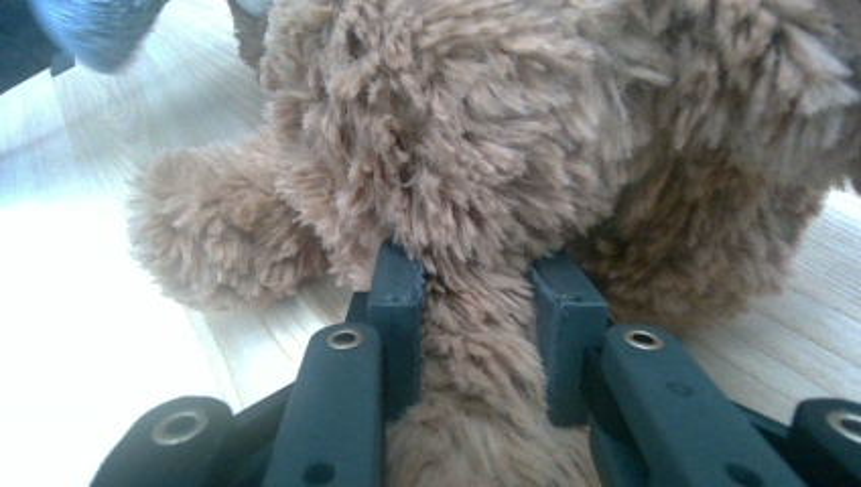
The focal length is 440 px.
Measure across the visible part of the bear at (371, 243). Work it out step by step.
Physical size ≈ 17.5 cm
Endpoints: (135, 243), (797, 243)
Size in pixels = 797 − 135 = 662 px
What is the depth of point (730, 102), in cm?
7.6
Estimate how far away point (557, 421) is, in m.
0.081
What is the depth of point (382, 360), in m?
0.070
